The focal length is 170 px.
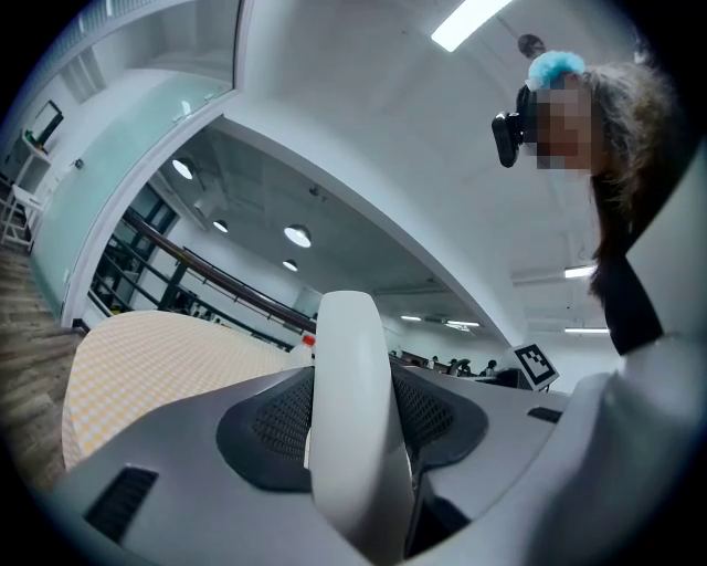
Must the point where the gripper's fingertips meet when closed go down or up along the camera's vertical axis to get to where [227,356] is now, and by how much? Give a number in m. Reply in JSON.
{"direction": "down", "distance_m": 0.206}

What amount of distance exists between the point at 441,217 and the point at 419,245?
662 mm

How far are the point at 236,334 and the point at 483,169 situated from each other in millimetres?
3199

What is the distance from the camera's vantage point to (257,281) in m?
5.549

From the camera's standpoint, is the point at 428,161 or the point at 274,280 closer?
the point at 428,161

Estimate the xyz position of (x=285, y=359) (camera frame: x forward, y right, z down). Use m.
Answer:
(0.803, -0.349, 0.399)

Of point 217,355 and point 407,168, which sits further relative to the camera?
point 407,168

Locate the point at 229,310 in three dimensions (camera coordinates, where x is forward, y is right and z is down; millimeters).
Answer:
(5326, -4524, 952)

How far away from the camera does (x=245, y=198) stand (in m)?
4.077

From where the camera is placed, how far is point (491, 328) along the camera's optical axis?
261.7cm

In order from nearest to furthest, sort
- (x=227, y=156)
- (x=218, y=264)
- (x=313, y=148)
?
(x=313, y=148) → (x=227, y=156) → (x=218, y=264)

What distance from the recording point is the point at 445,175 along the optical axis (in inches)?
72.63

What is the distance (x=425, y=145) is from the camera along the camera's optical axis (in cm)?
172.9

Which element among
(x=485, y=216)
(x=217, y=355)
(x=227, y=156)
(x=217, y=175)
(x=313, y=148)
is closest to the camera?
(x=217, y=355)

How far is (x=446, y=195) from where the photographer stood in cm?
190.8

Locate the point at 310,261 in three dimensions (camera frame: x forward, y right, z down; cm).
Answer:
(598.2, -149.7, -84.1)

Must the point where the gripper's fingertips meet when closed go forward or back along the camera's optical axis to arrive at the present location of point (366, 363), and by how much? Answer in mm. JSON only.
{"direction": "back", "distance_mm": 21}

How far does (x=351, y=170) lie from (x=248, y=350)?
5.484ft

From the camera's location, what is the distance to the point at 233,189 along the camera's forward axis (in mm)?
3798

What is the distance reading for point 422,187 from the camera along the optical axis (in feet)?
5.908

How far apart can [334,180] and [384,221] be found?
629 mm

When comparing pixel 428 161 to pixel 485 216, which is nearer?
pixel 428 161

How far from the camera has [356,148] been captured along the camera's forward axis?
59.18 inches

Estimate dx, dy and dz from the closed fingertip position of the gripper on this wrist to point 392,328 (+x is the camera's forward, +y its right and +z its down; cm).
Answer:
(663.4, 170.4, 181.4)

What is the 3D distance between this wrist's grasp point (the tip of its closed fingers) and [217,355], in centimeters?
60.8

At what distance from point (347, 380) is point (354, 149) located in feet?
6.700

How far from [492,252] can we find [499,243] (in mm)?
252
